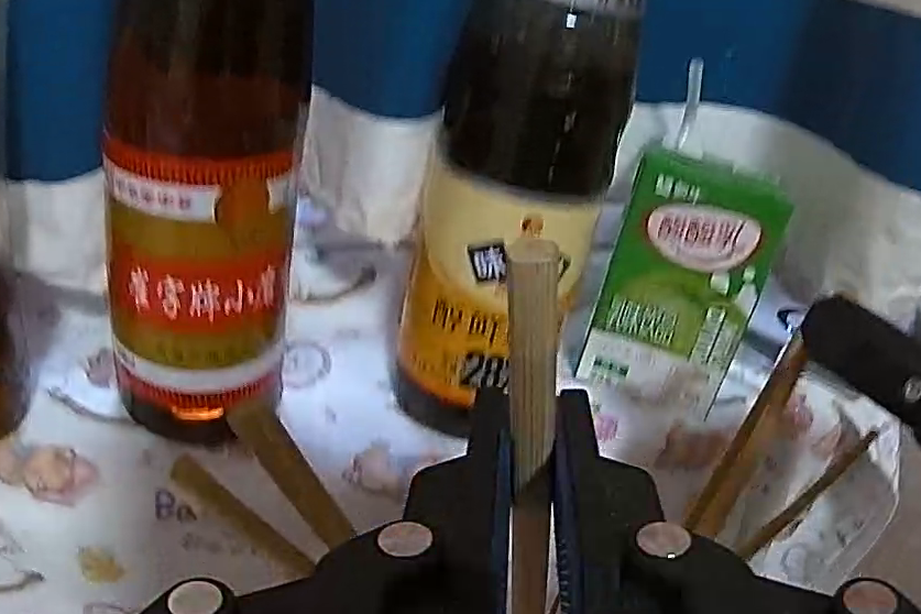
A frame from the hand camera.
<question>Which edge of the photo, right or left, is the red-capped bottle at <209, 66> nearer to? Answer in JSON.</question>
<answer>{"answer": "left"}</answer>
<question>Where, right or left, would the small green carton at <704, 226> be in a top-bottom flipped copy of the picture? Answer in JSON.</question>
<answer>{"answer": "right"}</answer>
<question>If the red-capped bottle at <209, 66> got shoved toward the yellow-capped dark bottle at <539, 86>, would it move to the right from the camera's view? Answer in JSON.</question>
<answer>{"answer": "yes"}</answer>
